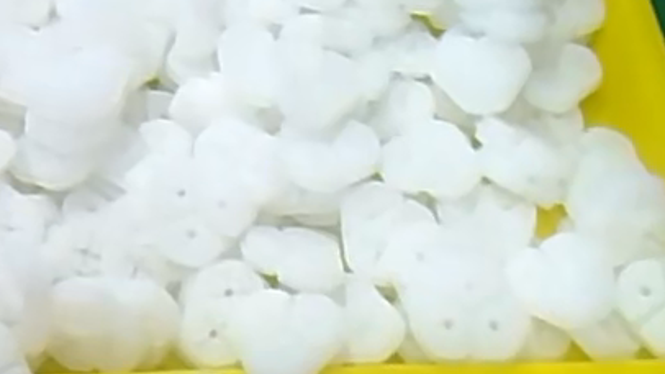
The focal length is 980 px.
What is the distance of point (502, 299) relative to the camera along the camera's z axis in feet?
1.08

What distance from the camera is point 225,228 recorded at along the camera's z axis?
33.8 centimetres

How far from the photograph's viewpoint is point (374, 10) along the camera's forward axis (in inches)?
15.65

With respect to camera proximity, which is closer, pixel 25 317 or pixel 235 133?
pixel 25 317

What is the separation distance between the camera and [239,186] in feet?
1.11

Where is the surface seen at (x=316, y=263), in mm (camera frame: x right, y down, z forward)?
(-6, 27, 344)

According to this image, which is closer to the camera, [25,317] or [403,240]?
[25,317]

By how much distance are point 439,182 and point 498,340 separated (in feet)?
0.21

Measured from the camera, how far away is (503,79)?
1.234 feet

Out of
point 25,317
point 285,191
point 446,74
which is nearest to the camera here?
point 25,317

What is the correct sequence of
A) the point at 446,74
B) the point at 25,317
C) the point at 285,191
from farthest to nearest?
1. the point at 446,74
2. the point at 285,191
3. the point at 25,317

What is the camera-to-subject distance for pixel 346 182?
35.3 centimetres

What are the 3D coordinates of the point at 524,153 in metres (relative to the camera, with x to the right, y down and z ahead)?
(0.070, -0.012, 0.365)

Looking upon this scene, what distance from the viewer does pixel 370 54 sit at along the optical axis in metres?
0.38

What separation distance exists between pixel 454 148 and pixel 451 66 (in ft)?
0.12

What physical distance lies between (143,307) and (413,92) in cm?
14.3

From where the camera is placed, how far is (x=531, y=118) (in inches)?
15.91

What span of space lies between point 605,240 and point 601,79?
8.3 centimetres

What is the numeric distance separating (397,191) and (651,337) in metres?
0.10

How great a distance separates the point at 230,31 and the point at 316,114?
0.05 m

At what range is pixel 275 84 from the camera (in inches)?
14.17

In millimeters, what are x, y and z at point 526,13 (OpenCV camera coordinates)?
(75, -67, 384)

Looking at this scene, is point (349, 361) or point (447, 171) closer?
point (349, 361)
